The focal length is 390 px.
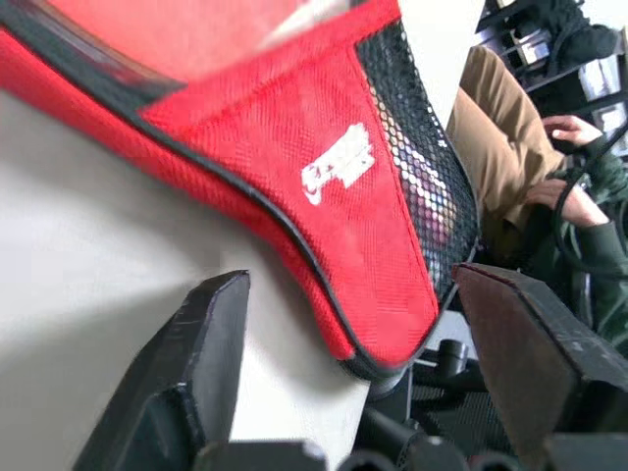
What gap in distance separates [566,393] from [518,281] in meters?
0.027

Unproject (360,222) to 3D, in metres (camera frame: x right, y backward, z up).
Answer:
(0.016, -0.135, 0.005)

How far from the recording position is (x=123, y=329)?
0.091 metres

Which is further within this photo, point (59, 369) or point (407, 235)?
point (407, 235)

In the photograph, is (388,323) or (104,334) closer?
(104,334)

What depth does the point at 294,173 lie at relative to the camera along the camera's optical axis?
11.1 cm

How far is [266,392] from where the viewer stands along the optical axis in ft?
0.377

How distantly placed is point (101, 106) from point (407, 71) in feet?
0.438

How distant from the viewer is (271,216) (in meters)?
0.103

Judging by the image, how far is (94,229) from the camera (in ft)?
0.288

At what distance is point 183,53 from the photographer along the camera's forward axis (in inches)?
3.91

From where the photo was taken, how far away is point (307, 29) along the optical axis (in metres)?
0.139

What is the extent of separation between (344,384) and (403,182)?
0.083 m

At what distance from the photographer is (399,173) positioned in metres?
0.158

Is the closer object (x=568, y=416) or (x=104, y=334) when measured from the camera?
(x=568, y=416)

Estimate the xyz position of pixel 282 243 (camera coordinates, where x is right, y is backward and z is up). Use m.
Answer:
(-0.009, -0.110, -0.002)

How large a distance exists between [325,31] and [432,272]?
0.340ft

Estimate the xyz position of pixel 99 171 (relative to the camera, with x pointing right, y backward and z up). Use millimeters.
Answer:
(-50, -89, 15)

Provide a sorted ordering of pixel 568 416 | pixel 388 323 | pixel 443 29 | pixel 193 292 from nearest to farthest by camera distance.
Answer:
pixel 568 416 < pixel 193 292 < pixel 388 323 < pixel 443 29

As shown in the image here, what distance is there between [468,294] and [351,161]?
60 mm

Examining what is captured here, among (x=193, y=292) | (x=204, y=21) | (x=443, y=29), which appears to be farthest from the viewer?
(x=443, y=29)

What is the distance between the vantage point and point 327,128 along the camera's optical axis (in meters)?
0.127

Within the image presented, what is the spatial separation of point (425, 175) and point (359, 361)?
0.090 metres
